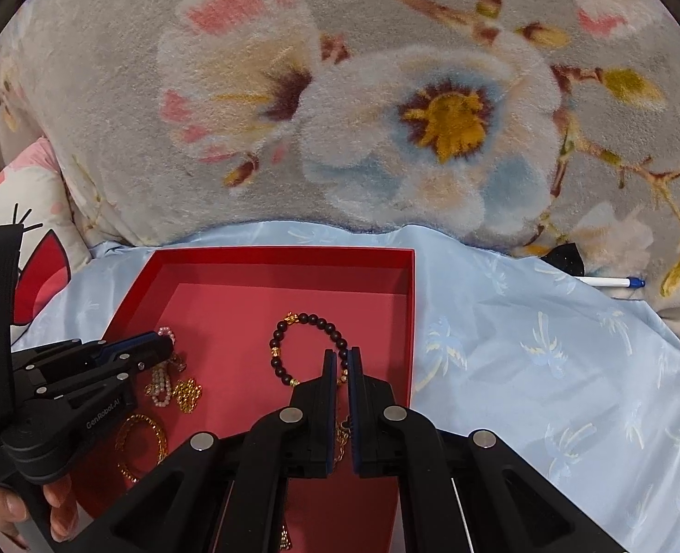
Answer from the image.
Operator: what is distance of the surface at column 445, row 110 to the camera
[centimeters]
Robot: 17.0 centimeters
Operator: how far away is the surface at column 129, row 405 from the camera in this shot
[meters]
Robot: 0.100 meters
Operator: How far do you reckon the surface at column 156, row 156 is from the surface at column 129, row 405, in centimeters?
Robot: 27.3 centimeters
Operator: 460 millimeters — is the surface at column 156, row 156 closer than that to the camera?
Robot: Yes
